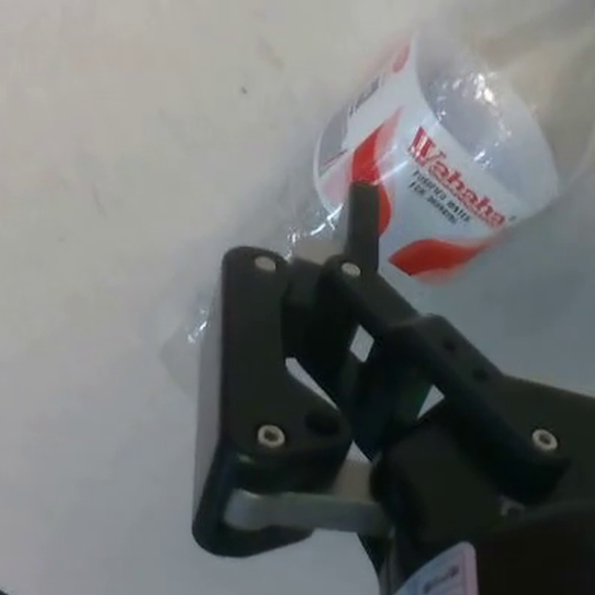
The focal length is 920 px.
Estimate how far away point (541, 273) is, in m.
0.372
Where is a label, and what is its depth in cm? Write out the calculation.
Pixel: (447, 208)
Opposite edges: (361, 94), (499, 232)
Size in pixels = sqrt((499 - 361)^2 + (232 - 94)^2) = 195 px
Real size ≈ 6.1 cm
Distance from the camera = focal length * real size / size in pixels = 920 * 6.1 / 195 = 28.8 cm
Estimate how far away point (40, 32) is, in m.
0.317
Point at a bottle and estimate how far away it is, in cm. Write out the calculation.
Pixel: (480, 120)
Opposite edges: (404, 44), (558, 194)
Size in pixels = sqrt((558 - 404)^2 + (194 - 44)^2) = 215 px
Real size ≈ 6.5 cm
Distance from the camera = focal length * real size / size in pixels = 920 * 6.5 / 215 = 27.8 cm
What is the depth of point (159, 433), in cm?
46.8
